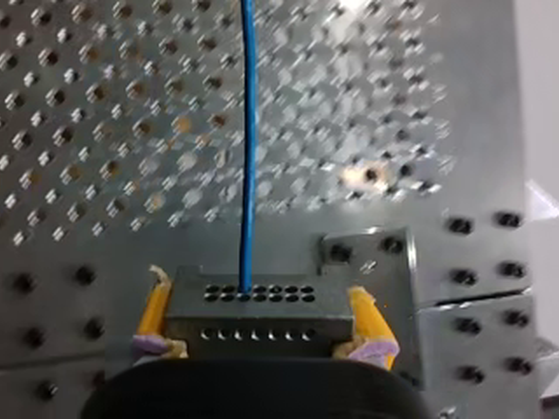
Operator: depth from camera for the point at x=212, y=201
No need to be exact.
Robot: 28 centimetres.
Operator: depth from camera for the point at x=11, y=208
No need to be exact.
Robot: 26 centimetres.
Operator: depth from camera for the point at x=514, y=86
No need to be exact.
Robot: 30 centimetres.
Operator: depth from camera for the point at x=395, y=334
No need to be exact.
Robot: 30 centimetres.
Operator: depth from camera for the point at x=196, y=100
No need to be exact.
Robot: 28 centimetres.
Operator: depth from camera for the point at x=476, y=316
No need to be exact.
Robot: 31 centimetres.
